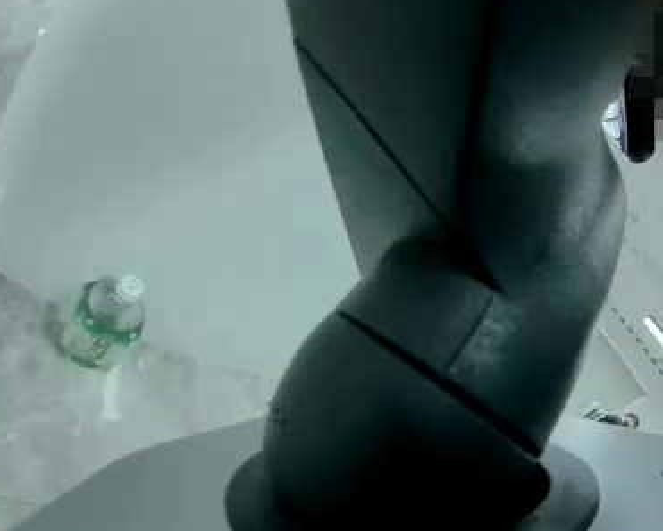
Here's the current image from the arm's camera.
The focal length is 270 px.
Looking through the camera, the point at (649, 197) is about 164 centimetres away.
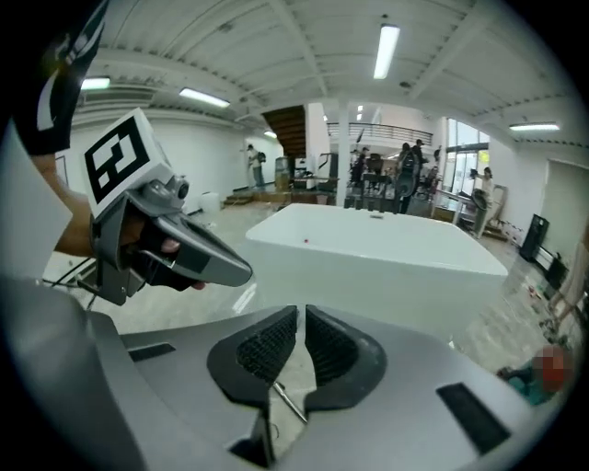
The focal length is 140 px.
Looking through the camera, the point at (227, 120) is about 336 centimetres away.
